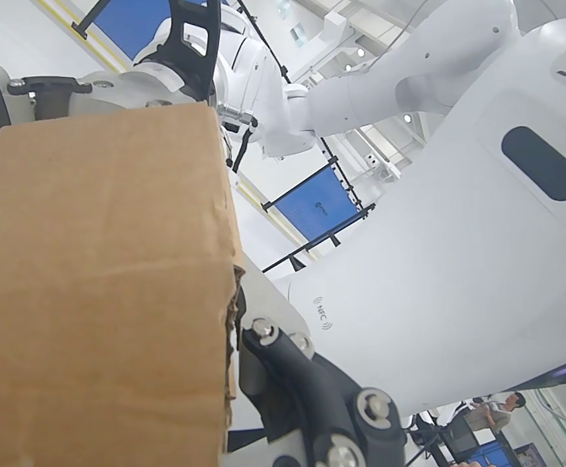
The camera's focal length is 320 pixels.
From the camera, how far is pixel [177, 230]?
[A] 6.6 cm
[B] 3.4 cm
[A]
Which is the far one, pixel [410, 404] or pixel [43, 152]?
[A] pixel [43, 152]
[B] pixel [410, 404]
[B]
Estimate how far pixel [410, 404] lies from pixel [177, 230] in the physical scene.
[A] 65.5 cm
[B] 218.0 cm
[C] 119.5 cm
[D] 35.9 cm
[D]
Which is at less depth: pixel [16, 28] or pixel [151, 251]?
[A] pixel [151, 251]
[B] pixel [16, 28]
[A]
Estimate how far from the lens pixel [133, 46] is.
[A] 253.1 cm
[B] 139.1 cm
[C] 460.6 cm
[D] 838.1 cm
[A]
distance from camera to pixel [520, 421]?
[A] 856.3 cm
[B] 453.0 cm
[B]
